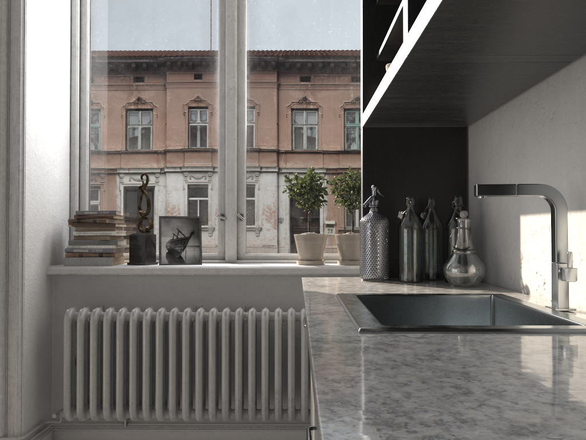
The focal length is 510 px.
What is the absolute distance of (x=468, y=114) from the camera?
68.6 inches

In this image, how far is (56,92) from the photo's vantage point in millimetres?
2656

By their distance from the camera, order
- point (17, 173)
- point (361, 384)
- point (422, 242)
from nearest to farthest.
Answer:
point (361, 384) → point (422, 242) → point (17, 173)

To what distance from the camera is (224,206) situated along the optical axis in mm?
2831

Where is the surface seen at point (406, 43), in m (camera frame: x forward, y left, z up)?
(1.17, -0.26, 0.42)

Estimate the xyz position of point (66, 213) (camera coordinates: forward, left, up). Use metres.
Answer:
(2.77, 1.24, 0.06)

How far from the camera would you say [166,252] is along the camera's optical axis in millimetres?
2651

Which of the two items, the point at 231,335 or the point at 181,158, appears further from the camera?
the point at 181,158

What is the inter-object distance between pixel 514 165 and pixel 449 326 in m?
0.81

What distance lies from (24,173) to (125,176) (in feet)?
1.93

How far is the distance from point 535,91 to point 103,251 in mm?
2077

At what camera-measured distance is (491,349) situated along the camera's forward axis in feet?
2.55

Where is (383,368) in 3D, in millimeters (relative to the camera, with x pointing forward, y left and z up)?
(669, -119, -189)

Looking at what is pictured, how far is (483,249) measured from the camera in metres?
1.80

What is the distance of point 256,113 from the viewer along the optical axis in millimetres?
2857

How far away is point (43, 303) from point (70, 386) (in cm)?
43

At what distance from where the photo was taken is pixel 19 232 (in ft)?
7.65

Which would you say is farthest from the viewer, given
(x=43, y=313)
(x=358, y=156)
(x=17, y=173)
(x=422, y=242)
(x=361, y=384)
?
(x=358, y=156)

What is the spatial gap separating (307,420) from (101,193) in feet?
5.41

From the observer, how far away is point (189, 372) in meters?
2.43

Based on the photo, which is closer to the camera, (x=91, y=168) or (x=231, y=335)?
(x=231, y=335)

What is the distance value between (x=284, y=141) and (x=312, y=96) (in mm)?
299

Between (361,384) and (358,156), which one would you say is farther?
(358,156)
